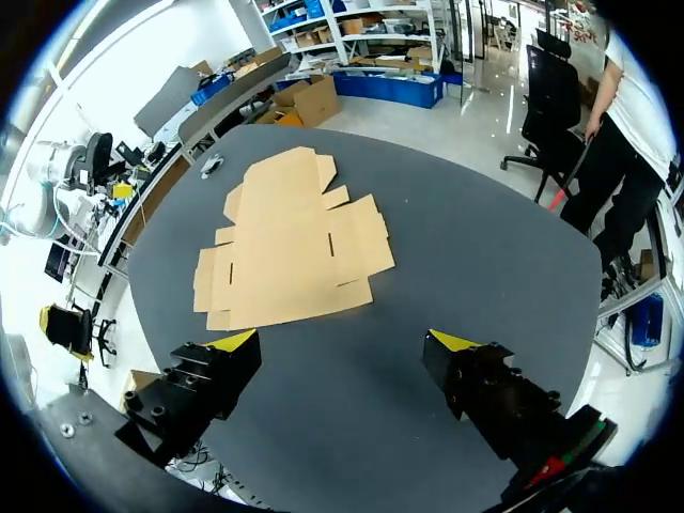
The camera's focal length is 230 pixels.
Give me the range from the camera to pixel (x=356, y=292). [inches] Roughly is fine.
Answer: Somewhere near 12 in.
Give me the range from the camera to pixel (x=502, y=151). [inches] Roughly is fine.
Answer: Somewhere near 49 in.
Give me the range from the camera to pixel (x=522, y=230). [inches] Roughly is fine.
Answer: Somewhere near 11 in.
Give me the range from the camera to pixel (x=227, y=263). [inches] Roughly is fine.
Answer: Somewhere near 15 in.
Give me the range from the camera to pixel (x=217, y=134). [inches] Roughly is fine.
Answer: Somewhere near 78 in.
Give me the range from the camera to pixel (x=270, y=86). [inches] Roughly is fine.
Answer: Somewhere near 69 in.
